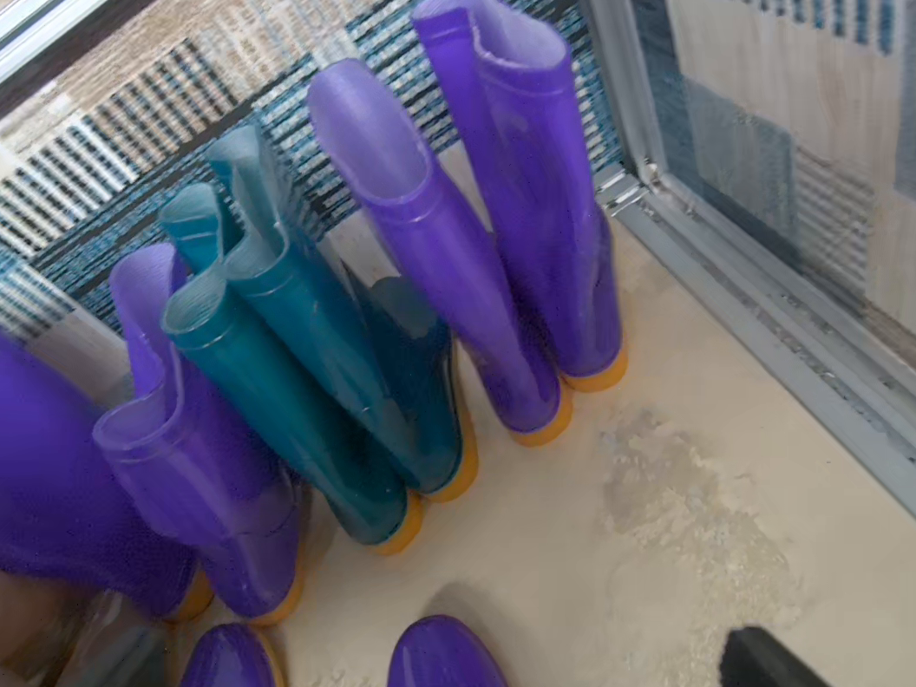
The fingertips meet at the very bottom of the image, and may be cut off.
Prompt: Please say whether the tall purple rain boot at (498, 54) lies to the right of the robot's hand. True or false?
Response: true

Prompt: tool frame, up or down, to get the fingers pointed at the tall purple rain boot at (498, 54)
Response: up

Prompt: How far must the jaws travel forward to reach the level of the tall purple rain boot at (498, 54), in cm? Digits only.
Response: 27.2

